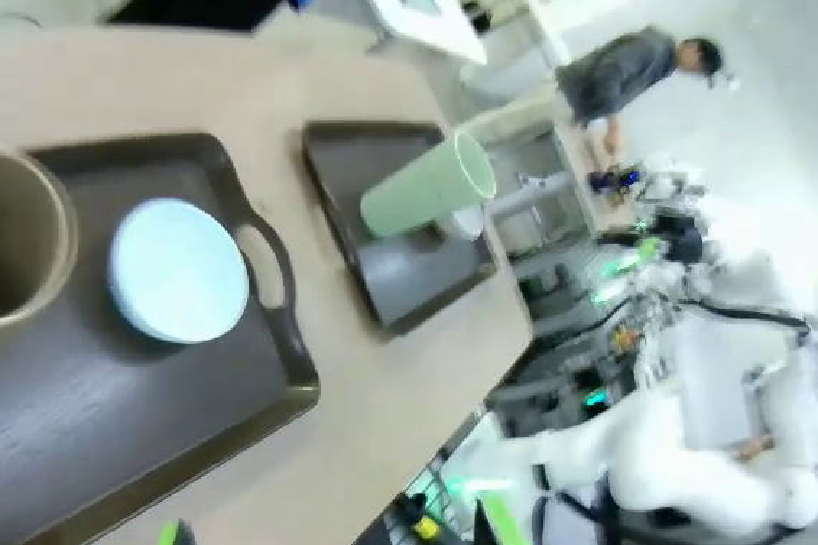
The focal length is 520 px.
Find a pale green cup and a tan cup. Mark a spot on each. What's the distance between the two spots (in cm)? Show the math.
Pale green cup: pixel (450, 179), depth: about 56.9 cm
Tan cup: pixel (3, 239), depth: about 23.5 cm
Gap in the image plane: about 31.5 cm
Depth gap = 56.9 - 23.5 = 33.4 cm
Straight-line distance = sqrt(gap in the image plane^2 + depth gap^2) = sqrt(31.5^2 + 33.4^2) = 45.9 cm
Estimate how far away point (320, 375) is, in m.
0.545
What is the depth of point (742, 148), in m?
3.253
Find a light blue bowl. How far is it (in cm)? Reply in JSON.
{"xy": [177, 268], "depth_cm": 37.3}
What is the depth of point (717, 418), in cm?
180.4
